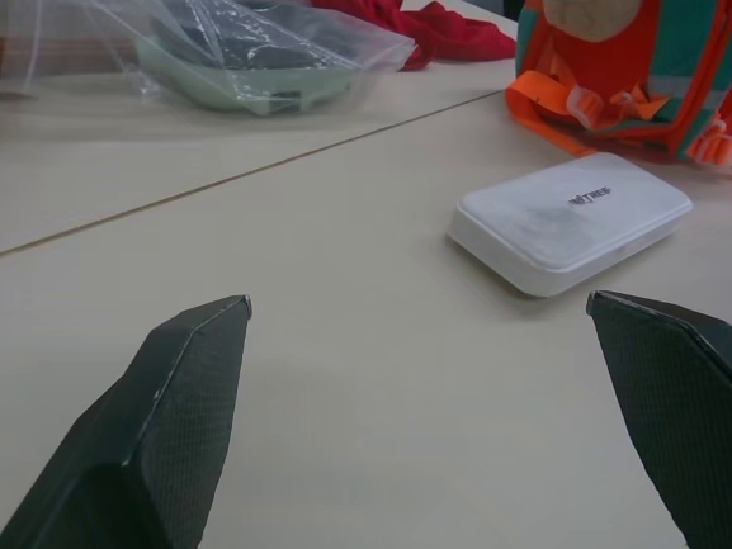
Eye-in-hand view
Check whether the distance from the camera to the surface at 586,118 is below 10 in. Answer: No
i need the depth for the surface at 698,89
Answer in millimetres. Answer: 351 mm
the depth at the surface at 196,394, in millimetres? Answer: 72 mm
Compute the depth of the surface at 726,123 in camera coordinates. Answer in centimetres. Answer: 37.1 cm
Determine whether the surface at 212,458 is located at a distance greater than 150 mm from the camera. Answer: No
